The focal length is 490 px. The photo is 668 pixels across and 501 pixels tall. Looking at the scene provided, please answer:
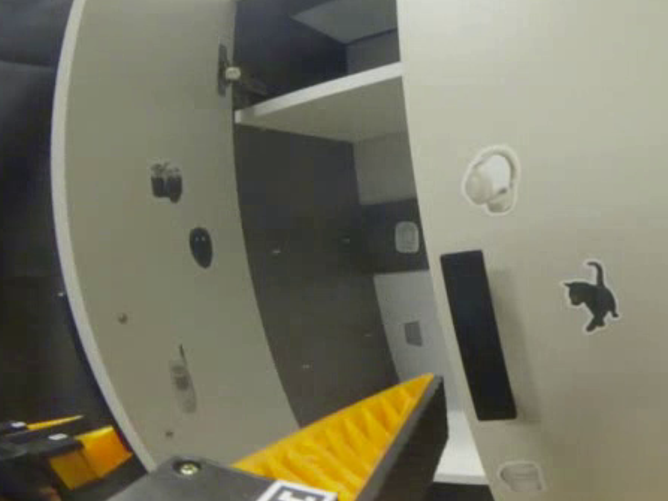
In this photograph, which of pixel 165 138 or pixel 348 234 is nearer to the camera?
pixel 165 138

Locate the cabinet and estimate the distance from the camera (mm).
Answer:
[316, 109], 562 mm

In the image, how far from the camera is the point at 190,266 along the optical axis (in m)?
0.49

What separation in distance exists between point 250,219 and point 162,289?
0.558ft

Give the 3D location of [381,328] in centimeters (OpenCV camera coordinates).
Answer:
(7.4, 14.5, 79.9)

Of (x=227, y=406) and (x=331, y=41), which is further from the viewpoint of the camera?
(x=331, y=41)

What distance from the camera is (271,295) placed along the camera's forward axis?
0.60 meters

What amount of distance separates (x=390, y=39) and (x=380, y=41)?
19 millimetres

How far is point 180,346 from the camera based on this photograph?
18.12 inches

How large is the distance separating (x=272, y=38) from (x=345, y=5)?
0.11 metres

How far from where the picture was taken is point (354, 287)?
2.466ft

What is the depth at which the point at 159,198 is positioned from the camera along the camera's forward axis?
458 millimetres

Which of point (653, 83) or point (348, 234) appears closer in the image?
point (653, 83)

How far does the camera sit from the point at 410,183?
725 mm

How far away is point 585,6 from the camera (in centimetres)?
29.1

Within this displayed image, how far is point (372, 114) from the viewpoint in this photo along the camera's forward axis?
60.1cm

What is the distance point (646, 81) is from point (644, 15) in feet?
0.21

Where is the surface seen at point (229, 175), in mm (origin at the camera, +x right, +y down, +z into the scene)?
(-126, -90, 553)
